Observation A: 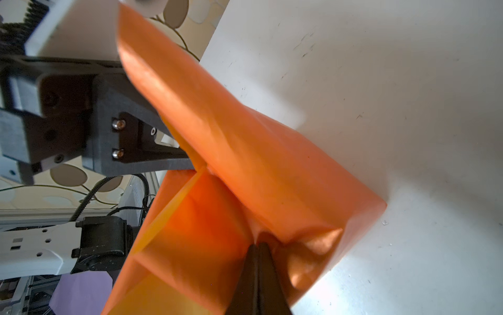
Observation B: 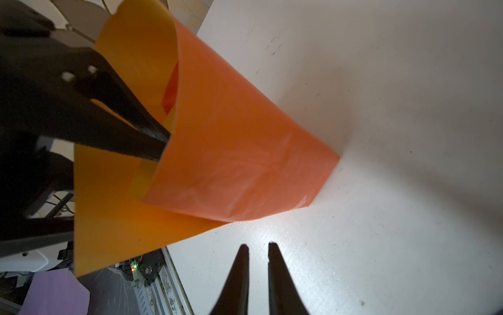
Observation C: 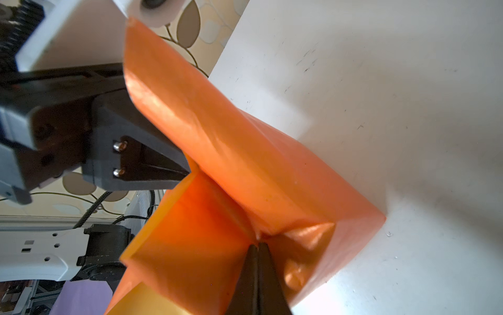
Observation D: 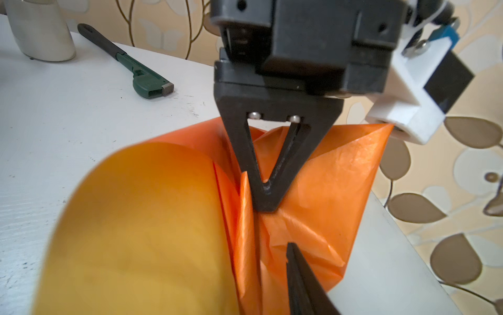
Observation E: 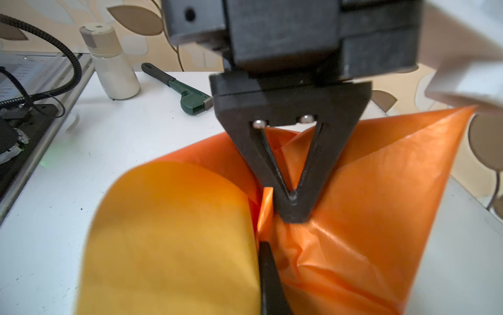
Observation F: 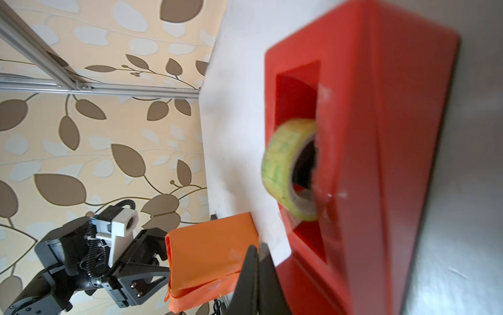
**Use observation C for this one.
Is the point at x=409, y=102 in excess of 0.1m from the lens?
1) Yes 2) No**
1

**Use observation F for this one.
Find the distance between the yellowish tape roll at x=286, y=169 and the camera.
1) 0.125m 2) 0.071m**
2

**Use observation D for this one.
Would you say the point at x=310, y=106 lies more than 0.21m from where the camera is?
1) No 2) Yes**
1

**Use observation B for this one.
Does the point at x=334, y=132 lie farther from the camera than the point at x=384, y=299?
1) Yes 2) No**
1

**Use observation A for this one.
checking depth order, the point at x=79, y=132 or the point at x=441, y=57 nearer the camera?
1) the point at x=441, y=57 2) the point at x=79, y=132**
2

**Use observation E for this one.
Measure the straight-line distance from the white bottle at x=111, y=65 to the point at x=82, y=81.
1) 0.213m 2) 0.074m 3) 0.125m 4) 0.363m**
3

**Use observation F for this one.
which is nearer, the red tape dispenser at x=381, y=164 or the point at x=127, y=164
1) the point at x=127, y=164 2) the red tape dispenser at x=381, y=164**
2

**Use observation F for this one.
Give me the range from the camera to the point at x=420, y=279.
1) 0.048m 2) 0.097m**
2

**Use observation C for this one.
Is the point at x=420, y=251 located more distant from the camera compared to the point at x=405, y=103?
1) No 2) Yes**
1

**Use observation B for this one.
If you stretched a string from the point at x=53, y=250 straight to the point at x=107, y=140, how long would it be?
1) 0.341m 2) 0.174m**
1

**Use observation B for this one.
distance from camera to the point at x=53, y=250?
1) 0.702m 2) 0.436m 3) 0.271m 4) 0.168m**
3

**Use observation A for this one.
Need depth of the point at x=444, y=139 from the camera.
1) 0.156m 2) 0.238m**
1

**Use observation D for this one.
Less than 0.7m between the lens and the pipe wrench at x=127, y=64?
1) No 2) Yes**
2

